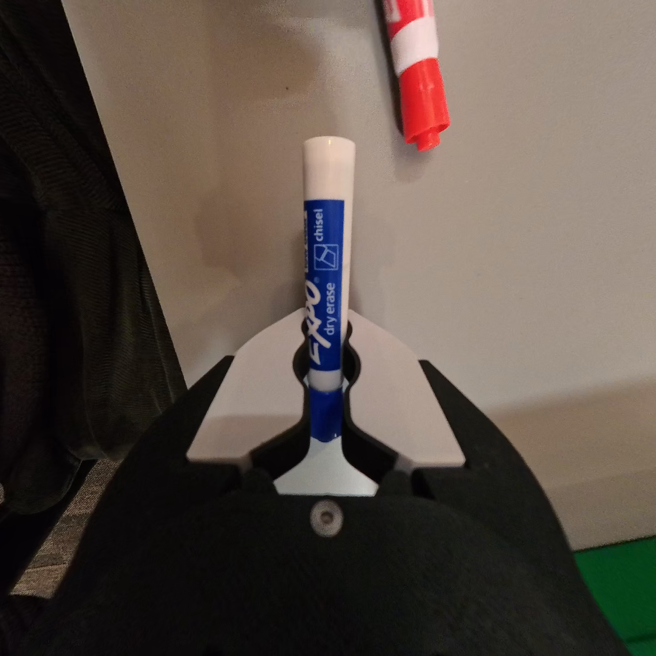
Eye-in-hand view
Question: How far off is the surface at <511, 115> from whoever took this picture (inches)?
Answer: The camera is 5.0 in from the surface at <511, 115>.

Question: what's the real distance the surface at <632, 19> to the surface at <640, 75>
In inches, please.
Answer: ~0.9 in

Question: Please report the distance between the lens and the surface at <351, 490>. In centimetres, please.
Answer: Depth: 18.5 cm.

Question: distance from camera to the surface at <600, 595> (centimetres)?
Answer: 18.2 cm.

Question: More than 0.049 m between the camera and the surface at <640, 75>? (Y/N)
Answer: Y

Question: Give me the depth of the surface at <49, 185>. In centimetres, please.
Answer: About 17.4 cm from the camera.

